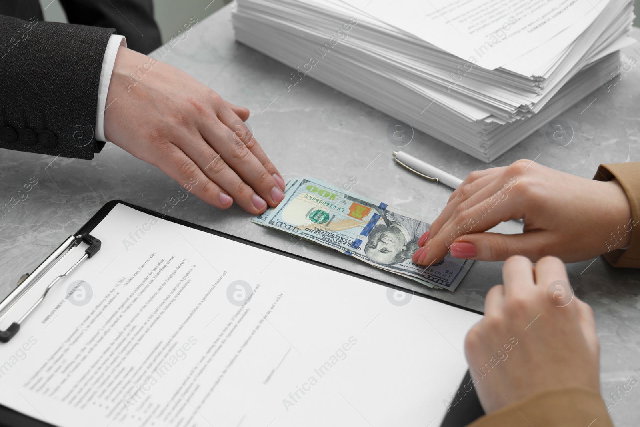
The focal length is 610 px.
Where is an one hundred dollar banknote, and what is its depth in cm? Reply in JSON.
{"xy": [360, 230], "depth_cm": 41.5}
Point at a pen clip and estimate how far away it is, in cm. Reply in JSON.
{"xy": [417, 172], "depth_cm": 45.2}
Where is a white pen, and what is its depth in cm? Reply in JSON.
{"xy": [426, 170], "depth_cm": 44.8}
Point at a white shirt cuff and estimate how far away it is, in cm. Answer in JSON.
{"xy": [105, 82], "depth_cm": 42.9}
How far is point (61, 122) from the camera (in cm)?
43.2
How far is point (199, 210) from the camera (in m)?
0.44
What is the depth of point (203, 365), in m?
0.34
